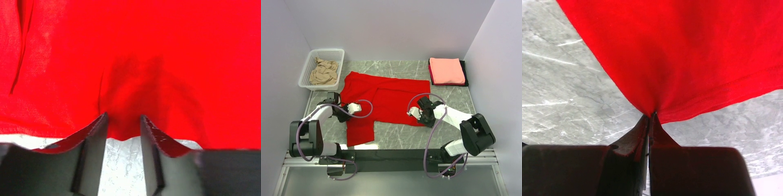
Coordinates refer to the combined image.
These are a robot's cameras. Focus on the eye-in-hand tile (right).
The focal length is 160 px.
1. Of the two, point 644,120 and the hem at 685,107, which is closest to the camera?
Point 644,120
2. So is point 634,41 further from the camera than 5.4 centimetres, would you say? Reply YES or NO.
YES
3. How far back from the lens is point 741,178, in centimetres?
Approx. 3.0 centimetres
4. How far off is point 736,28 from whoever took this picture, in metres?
Approx. 0.096 metres
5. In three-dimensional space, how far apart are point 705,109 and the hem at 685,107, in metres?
Approx. 0.019 metres
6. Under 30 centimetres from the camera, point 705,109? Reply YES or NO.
YES
